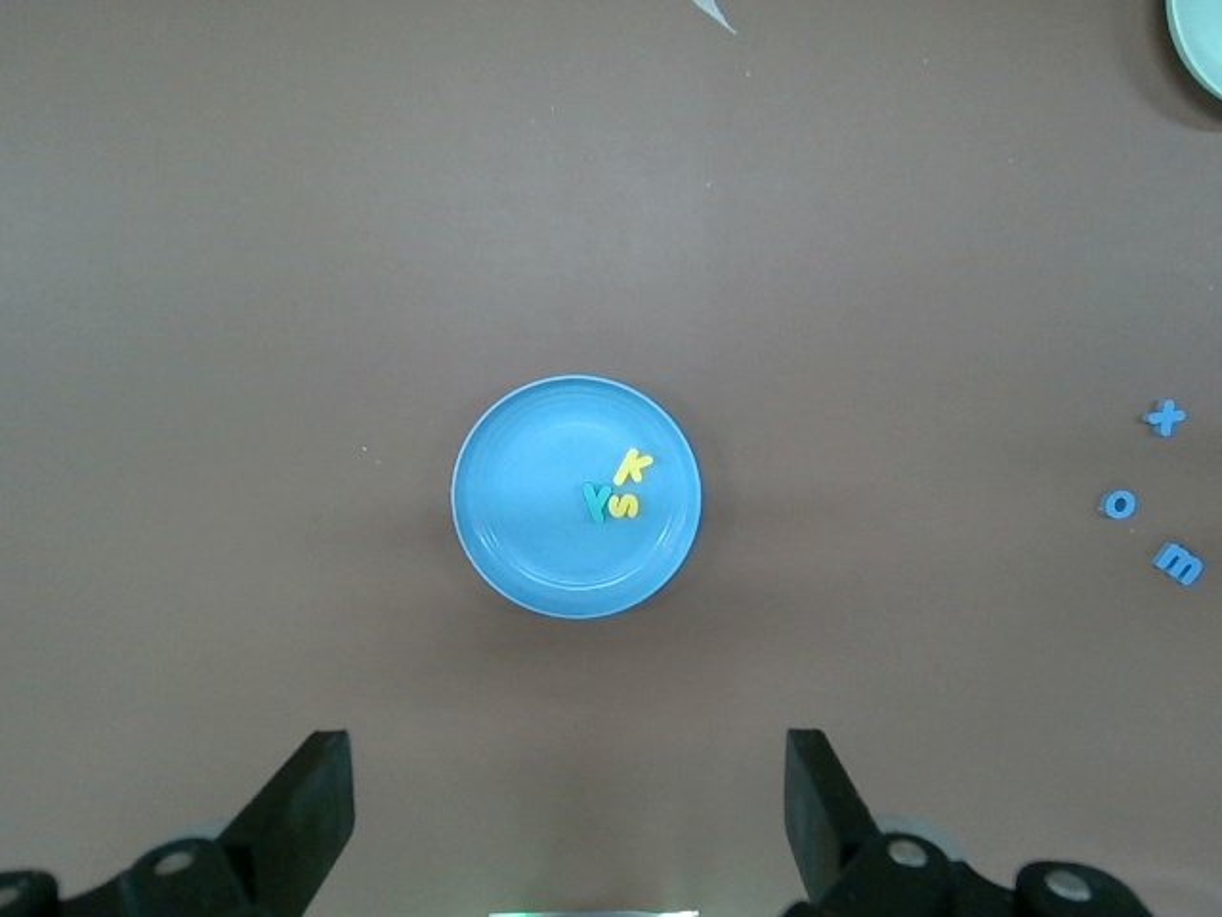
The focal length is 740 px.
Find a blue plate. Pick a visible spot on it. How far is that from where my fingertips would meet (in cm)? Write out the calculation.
Where the fingertips would meet: at (570, 746), depth ~ 16.4 cm
Blue plate: at (575, 495), depth ~ 61.2 cm
Ahead = object depth - fingertip depth = 61.2 - 16.4 = 44.8 cm
Right of the fingertips ~ -2.4 cm
Down from the fingertips ~ -3.9 cm
Total distance = sqrt(ahead**2 + right**2 + down**2) = sqrt(44.8**2 + (-2.4)**2 + (-3.9)**2) = 45.0 cm
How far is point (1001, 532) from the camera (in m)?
0.624
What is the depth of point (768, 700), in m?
0.648
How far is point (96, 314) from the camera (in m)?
0.587
